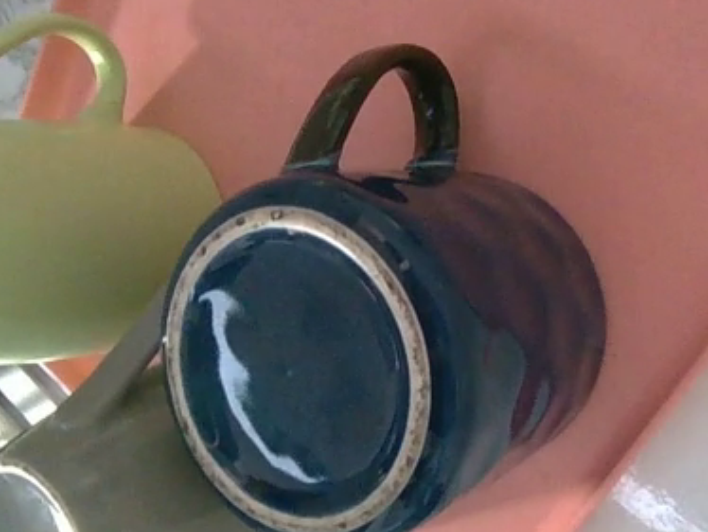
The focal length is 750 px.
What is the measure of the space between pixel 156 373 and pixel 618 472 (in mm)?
132

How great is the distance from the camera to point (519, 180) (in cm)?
21.4

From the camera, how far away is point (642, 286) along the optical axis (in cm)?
19.6

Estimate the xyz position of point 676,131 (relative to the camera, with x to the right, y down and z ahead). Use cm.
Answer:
(8.4, -3.5, 18.8)

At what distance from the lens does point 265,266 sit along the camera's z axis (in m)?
0.159

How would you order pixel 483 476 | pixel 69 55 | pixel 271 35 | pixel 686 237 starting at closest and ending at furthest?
pixel 483 476, pixel 686 237, pixel 271 35, pixel 69 55

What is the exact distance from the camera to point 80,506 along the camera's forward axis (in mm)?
177

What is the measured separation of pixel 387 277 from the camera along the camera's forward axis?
0.464ft

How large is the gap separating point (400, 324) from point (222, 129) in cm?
15.8

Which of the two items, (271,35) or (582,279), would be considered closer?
(582,279)

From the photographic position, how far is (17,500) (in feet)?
0.601

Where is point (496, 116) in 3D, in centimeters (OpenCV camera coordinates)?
(4.2, -4.4, 21.6)

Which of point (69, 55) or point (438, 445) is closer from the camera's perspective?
point (438, 445)

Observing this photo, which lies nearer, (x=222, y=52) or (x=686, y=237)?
(x=686, y=237)

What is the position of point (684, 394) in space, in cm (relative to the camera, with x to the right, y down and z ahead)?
(8.9, 3.5, 19.3)

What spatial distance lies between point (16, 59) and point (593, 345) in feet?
0.923

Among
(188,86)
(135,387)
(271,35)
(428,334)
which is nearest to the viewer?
(428,334)

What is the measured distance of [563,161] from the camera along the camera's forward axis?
206mm

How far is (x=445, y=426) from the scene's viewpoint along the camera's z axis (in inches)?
5.46

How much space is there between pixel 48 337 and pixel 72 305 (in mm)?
14

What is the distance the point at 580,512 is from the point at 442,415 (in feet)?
0.296

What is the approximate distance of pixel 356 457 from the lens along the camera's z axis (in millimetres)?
148

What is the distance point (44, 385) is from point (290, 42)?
0.200 m
